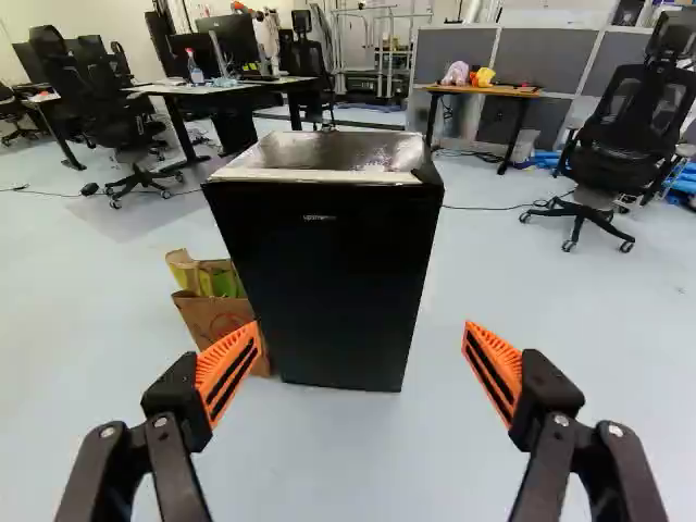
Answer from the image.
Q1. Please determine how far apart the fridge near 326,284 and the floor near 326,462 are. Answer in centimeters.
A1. About 57.9 cm apart.

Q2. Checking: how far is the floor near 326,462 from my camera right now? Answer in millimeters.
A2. It's roughly 789 mm from the lens.

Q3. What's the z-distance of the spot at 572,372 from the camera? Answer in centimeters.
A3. It's about 100.4 cm away.

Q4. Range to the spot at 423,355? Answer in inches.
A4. The spot at 423,355 sits about 41.9 in away.

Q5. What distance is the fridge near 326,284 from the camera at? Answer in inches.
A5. That's 24.4 in.

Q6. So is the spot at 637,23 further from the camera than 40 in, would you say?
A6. Yes.

